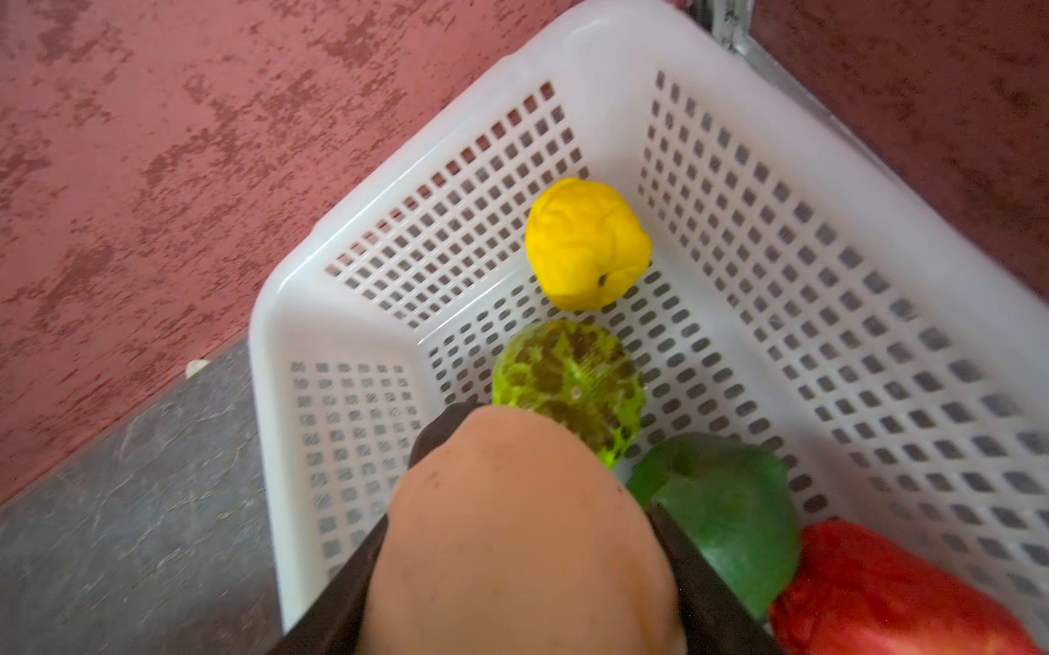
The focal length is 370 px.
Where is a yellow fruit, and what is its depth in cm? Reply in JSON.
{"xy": [588, 244], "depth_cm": 18.3}
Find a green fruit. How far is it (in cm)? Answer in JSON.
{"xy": [566, 374], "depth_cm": 16.6}
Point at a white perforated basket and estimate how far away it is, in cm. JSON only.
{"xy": [821, 328], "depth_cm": 15.0}
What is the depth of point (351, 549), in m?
0.178
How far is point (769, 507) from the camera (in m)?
0.135
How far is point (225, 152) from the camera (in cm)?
25.8
